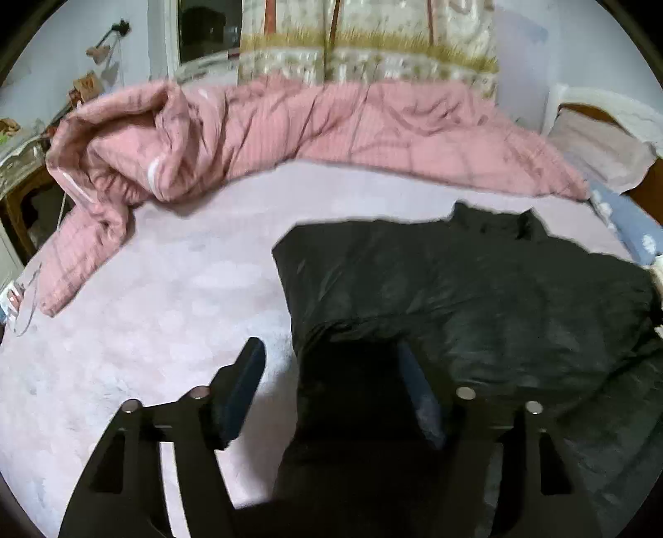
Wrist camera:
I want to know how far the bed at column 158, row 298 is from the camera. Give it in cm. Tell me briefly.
Maybe 22.7 centimetres.

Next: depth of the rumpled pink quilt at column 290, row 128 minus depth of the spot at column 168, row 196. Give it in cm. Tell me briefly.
It's 15.0 centimetres deeper.

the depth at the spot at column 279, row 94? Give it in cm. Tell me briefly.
Its depth is about 44.6 centimetres.

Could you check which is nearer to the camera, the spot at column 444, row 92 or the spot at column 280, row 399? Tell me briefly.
Going with the spot at column 280, row 399.

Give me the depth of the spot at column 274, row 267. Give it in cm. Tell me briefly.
Approximately 26.3 centimetres.

